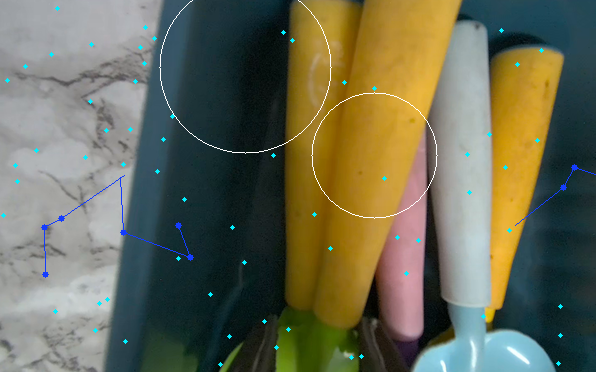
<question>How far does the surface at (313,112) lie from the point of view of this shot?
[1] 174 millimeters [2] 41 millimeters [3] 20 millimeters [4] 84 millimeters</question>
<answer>4</answer>
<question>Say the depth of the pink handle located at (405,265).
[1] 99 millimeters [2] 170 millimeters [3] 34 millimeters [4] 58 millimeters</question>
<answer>1</answer>
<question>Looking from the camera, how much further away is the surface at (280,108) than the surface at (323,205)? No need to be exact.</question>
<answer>27 millimeters</answer>
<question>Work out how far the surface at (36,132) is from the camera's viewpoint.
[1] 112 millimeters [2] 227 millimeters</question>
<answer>1</answer>
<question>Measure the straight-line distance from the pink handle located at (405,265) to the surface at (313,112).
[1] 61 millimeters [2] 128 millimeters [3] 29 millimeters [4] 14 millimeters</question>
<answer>1</answer>
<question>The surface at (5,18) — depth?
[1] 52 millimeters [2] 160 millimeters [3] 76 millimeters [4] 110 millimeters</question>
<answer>4</answer>
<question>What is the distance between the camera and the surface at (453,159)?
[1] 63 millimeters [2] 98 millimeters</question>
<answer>2</answer>
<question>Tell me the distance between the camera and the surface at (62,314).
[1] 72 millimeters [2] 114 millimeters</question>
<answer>2</answer>
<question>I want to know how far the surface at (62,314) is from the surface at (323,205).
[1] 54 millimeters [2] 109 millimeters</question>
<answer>2</answer>
